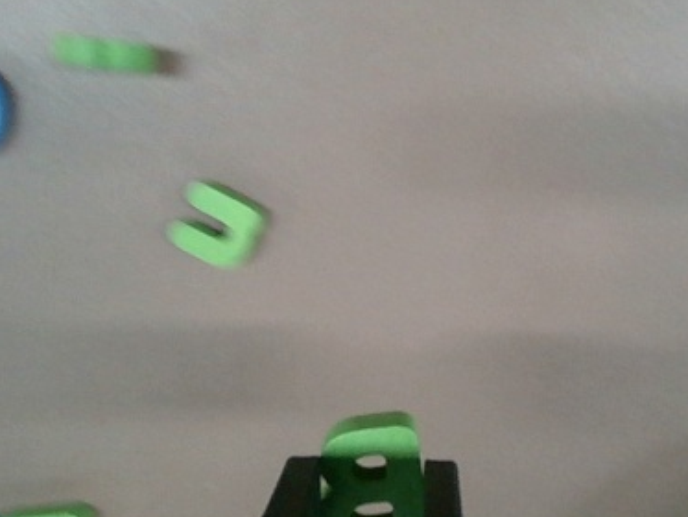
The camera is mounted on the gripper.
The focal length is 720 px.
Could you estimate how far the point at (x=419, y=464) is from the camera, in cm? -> Approximately 15.3 cm.
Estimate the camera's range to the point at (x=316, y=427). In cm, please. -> Approximately 25.7 cm.
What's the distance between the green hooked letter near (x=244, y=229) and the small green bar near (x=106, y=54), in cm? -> Approximately 6.6 cm.
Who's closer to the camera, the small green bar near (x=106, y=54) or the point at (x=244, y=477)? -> The small green bar near (x=106, y=54).
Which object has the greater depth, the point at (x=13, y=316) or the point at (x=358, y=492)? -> The point at (x=13, y=316).
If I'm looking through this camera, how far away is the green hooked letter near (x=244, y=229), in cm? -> Approximately 23.3 cm.
